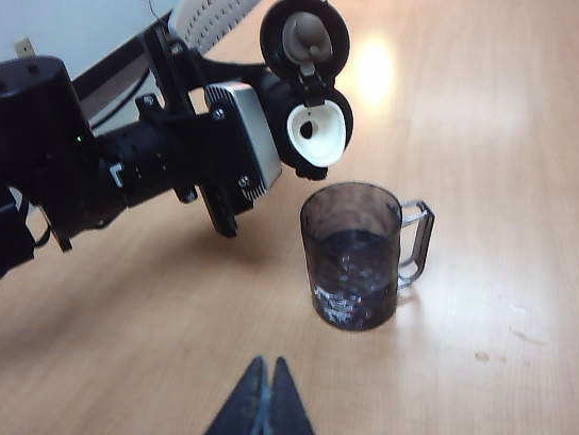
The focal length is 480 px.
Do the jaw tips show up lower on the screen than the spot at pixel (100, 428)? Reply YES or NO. NO
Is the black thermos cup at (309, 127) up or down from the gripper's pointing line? down
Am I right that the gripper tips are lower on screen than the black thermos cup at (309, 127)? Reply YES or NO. YES
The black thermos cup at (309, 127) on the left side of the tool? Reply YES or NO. NO
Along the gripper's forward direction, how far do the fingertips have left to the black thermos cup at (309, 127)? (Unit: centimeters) 24.5 centimeters
